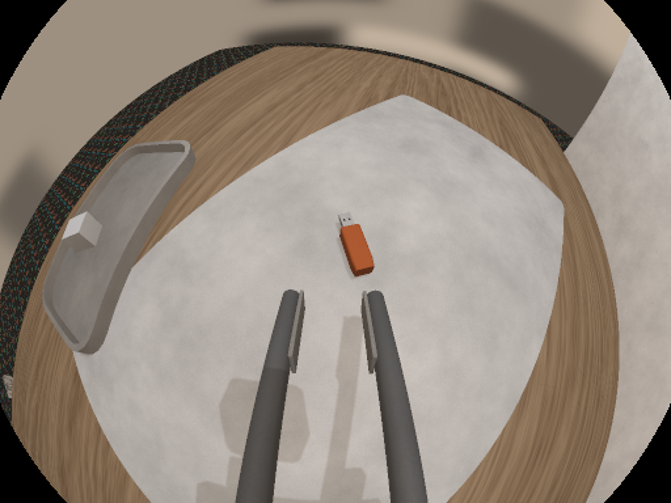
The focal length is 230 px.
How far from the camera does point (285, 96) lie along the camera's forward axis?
0.867 feet

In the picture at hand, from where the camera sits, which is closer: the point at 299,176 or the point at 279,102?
the point at 299,176

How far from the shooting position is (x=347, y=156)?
0.651 ft

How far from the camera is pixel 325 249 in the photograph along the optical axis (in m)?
0.152

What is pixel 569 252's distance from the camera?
0.530ft

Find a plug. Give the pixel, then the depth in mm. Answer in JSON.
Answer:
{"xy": [355, 246], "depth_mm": 139}

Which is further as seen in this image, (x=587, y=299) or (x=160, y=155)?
(x=160, y=155)

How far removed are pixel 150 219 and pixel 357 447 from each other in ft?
0.744

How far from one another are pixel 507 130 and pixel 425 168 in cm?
25.3

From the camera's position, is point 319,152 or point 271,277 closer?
point 271,277

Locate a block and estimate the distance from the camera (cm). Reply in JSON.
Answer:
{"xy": [83, 232], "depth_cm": 12.4}

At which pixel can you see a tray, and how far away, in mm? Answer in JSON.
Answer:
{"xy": [115, 220], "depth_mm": 156}

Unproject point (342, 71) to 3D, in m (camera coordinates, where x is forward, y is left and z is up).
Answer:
(0.325, -0.013, 0.326)

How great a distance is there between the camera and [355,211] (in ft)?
0.551

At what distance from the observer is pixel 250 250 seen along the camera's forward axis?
0.150m

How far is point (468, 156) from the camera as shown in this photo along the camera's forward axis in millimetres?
215

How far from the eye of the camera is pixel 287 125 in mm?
224

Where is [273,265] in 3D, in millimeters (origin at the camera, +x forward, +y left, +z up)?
(145, 41, -9)

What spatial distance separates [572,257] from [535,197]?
0.085 m

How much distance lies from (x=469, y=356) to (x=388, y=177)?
15.4 cm
